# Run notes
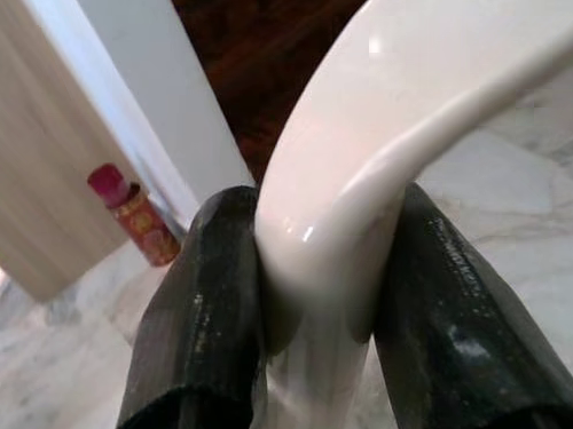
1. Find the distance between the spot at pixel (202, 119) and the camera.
915 millimetres
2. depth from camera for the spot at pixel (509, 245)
969 millimetres
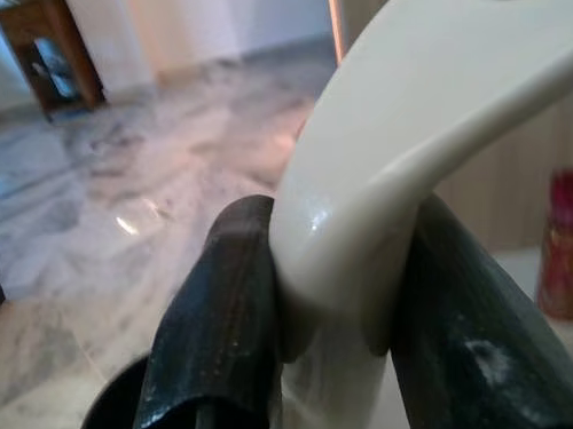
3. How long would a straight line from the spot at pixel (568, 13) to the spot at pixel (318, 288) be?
60 millimetres
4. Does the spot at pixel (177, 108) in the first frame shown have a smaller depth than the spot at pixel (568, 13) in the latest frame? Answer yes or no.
no
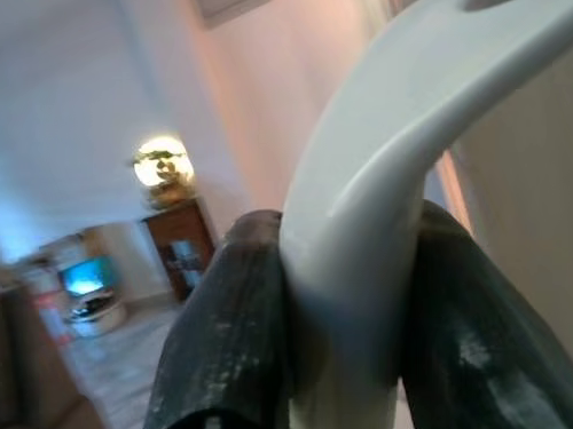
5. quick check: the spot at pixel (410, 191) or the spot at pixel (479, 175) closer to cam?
the spot at pixel (410, 191)
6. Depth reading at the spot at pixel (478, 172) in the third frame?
811 millimetres
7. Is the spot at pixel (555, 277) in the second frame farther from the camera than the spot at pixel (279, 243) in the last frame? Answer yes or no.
yes
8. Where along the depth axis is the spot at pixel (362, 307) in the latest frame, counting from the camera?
66 millimetres
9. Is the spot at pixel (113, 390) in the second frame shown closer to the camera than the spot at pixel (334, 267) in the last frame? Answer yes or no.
no
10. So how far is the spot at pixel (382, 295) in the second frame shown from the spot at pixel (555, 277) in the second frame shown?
993 millimetres
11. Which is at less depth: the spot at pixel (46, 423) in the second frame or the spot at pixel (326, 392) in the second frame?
the spot at pixel (326, 392) in the second frame
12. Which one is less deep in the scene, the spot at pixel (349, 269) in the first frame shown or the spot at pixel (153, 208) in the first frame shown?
the spot at pixel (349, 269) in the first frame shown
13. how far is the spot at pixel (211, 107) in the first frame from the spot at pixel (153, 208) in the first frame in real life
399 millimetres
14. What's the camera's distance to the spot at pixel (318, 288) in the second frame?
65 millimetres
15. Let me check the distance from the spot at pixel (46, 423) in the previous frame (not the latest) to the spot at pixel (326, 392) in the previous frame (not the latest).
1146 millimetres
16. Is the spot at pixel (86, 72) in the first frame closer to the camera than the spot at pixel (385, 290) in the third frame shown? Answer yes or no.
no
